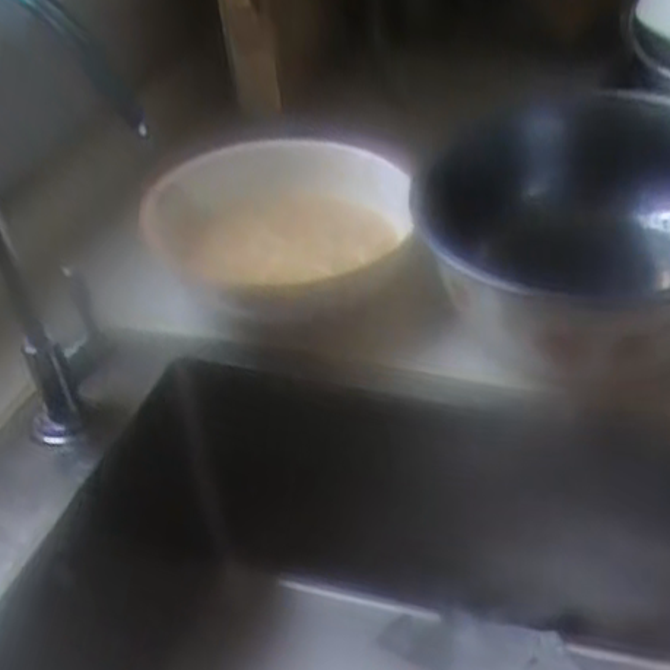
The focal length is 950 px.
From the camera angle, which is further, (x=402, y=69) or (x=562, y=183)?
(x=402, y=69)

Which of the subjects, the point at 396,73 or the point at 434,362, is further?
the point at 396,73

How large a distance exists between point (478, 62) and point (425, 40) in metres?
0.056

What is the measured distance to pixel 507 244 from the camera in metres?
0.599

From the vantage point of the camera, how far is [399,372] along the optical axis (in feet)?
1.873

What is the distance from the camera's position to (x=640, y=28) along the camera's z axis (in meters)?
0.614

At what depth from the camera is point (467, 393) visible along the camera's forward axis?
0.572 m

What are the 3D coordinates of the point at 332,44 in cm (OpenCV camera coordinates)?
(-0.1, -30.8, 106.1)

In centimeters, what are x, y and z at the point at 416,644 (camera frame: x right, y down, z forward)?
(5.4, 20.4, 60.9)

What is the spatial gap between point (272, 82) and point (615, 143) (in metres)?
0.254

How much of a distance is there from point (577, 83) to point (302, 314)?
1.580 ft

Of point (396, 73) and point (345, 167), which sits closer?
point (345, 167)

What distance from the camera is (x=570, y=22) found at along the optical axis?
0.835m

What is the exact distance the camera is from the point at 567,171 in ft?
1.936

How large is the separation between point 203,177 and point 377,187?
0.112 m

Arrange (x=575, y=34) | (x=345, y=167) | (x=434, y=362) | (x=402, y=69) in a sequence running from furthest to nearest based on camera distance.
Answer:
(x=402, y=69) > (x=575, y=34) > (x=345, y=167) > (x=434, y=362)

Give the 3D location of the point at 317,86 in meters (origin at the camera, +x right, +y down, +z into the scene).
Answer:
(-0.018, -0.283, 1.135)

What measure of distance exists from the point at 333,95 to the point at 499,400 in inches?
25.49

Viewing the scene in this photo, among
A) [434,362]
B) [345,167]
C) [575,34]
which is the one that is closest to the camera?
[434,362]

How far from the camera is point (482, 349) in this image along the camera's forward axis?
540mm

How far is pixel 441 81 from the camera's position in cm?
103.1

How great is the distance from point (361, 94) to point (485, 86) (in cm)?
15.5

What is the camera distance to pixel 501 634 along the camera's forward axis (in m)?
0.606
